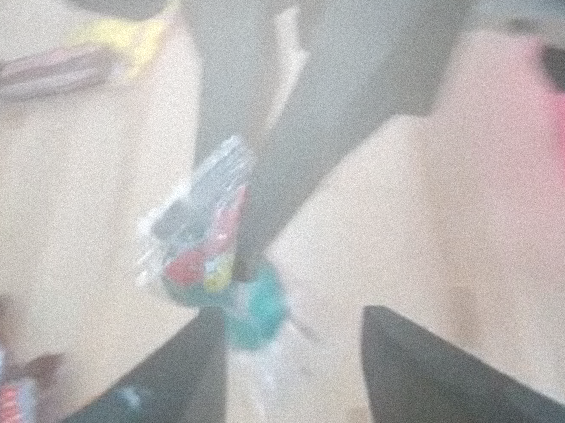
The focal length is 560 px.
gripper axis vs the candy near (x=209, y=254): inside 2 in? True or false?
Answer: true
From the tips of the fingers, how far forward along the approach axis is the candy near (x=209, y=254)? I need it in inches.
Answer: 0.6 in ahead.
